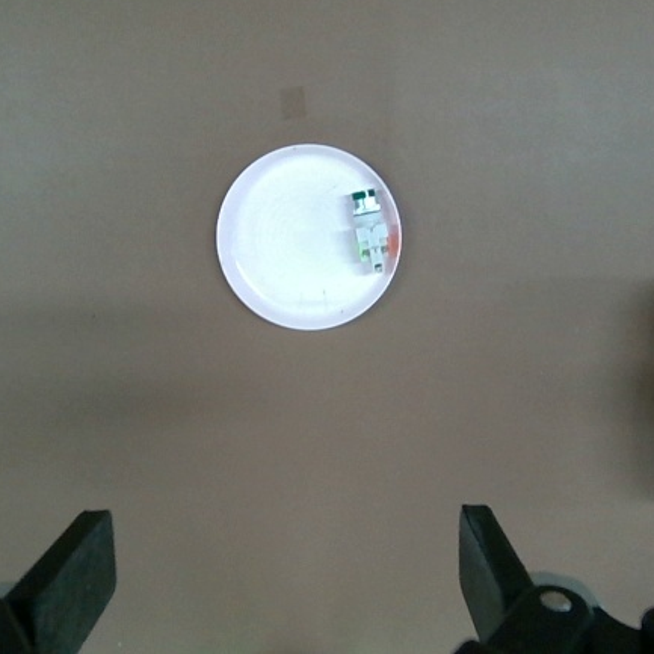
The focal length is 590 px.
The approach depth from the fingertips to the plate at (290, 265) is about 44.5cm.
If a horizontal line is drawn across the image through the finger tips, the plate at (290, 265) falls above it.
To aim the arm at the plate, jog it 2.9cm to the left and 5.7cm up.
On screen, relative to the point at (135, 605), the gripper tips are higher.
